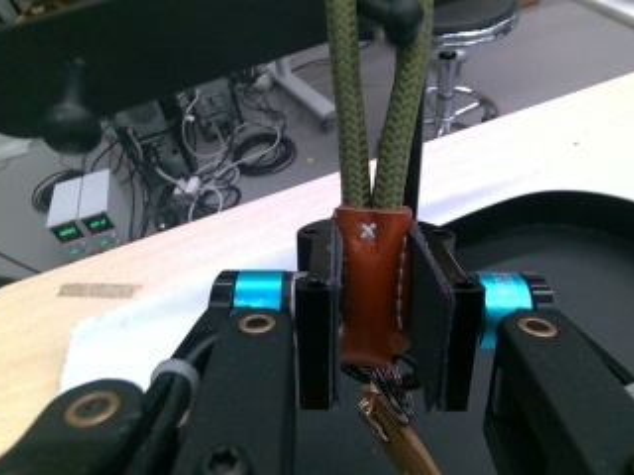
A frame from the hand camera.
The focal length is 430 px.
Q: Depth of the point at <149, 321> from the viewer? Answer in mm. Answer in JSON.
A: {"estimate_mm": 284}
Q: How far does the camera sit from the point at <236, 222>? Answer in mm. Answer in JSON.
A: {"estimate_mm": 360}
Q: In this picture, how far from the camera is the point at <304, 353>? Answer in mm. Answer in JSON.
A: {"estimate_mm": 76}
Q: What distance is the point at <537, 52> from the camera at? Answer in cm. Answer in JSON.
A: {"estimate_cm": 179.8}
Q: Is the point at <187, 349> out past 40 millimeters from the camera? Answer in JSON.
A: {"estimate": true}
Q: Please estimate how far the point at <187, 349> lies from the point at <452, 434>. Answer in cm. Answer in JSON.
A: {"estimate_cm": 17.5}
